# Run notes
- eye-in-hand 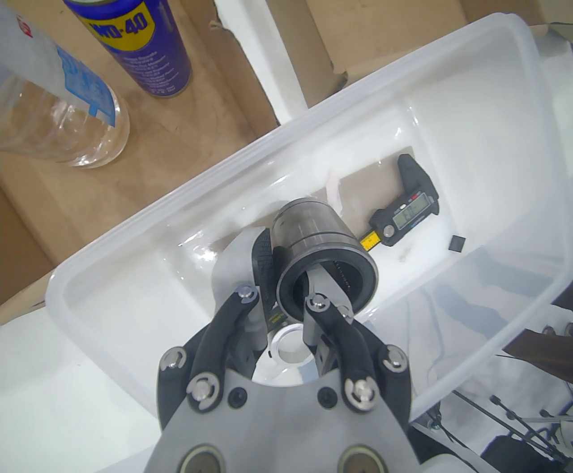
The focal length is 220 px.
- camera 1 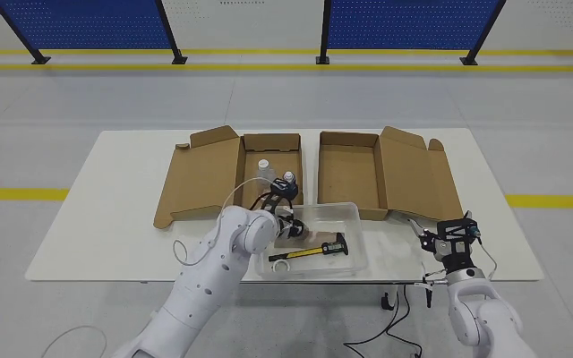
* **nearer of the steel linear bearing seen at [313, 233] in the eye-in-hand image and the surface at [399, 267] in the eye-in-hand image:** The steel linear bearing seen at [313, 233] in the eye-in-hand image.
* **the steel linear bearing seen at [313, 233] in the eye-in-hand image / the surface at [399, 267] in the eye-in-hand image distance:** 152 millimetres.
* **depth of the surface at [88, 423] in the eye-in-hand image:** 198 millimetres.
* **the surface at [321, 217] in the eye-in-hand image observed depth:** 135 millimetres.
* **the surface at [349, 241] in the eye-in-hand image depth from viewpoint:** 117 millimetres.
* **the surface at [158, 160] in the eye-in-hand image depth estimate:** 170 millimetres.
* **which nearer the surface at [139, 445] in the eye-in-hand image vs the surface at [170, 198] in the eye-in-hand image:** The surface at [170, 198] in the eye-in-hand image.
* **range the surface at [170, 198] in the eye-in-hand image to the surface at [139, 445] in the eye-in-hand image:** 287 millimetres.
